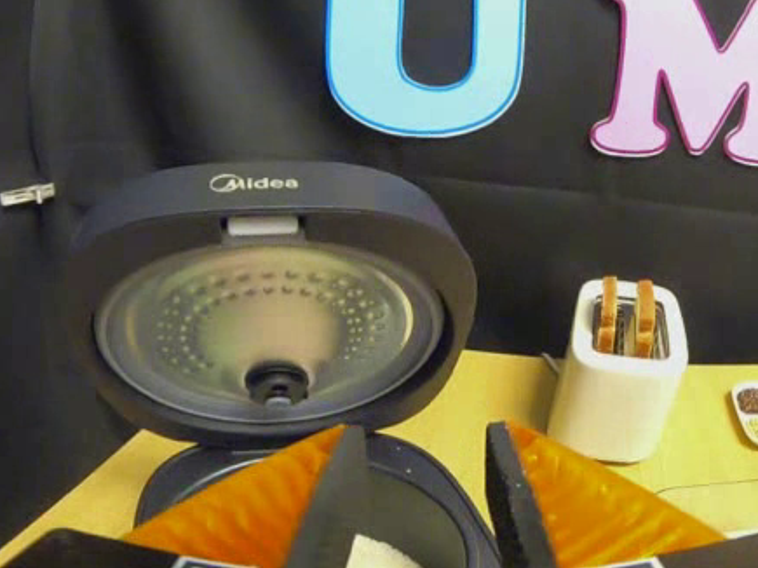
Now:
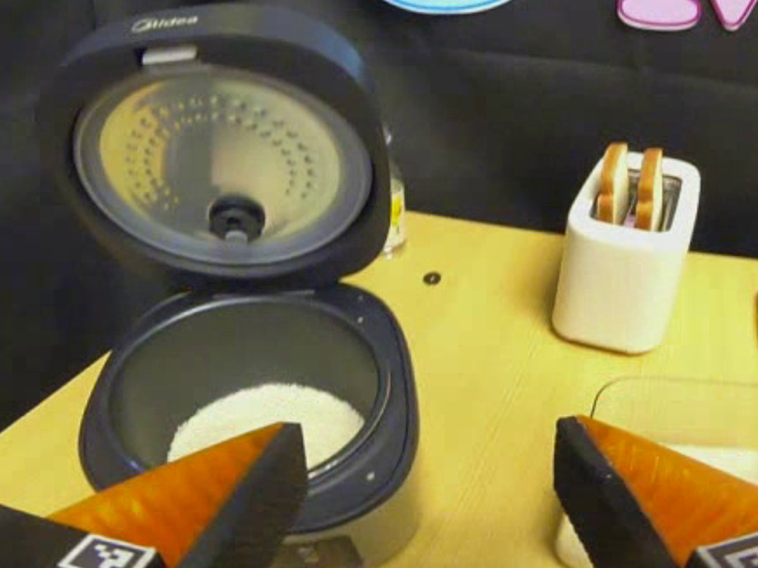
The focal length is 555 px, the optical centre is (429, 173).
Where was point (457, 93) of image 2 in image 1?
hidden
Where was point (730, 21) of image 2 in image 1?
[695, 147]
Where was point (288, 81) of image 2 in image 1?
[382, 254]
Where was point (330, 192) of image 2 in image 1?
[391, 354]
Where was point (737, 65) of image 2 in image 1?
[697, 186]
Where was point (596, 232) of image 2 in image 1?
[599, 362]
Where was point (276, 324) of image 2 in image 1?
hidden
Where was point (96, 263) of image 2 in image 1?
[24, 374]
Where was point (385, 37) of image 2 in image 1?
[351, 153]
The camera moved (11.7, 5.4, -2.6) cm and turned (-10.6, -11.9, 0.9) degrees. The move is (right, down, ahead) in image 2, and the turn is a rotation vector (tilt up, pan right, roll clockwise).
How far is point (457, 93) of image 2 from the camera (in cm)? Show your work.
In image 1: hidden, so can't triangulate
Estimated depth ≈ 81.6 cm
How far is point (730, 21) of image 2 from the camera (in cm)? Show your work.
In image 1: (695, 147)
Lens distortion: too large to triangulate
Estimated depth ≈ 64.3 cm
